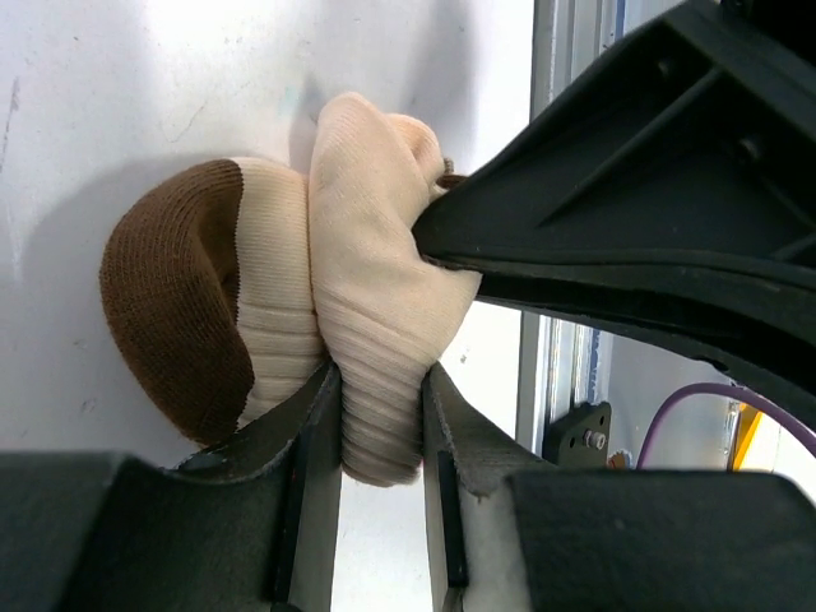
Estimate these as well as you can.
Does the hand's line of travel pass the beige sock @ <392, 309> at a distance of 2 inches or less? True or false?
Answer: true
